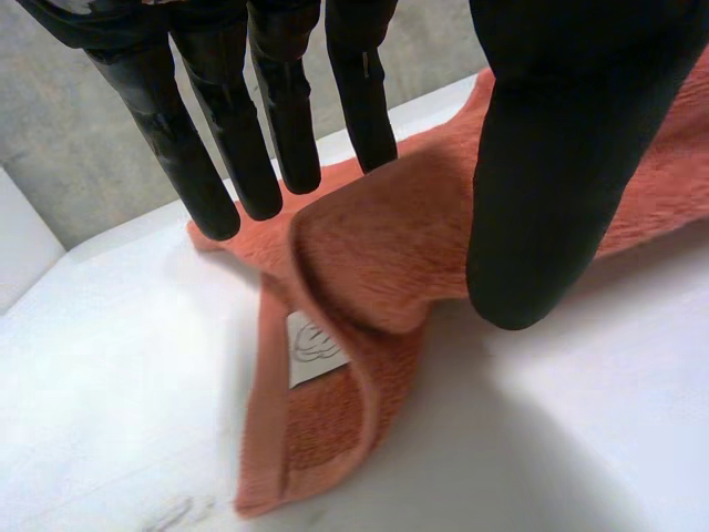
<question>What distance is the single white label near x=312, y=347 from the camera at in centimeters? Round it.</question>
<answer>~20 cm.</answer>
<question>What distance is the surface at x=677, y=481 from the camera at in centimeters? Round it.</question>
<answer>~11 cm.</answer>
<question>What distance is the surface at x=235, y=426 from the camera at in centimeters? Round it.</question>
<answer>~17 cm.</answer>
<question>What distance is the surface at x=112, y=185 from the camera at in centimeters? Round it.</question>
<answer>~62 cm.</answer>
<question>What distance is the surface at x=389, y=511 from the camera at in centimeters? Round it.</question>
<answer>~12 cm.</answer>
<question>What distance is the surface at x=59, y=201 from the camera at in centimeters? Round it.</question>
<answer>~62 cm.</answer>
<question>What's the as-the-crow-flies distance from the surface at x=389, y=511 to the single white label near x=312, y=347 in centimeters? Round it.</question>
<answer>~9 cm.</answer>
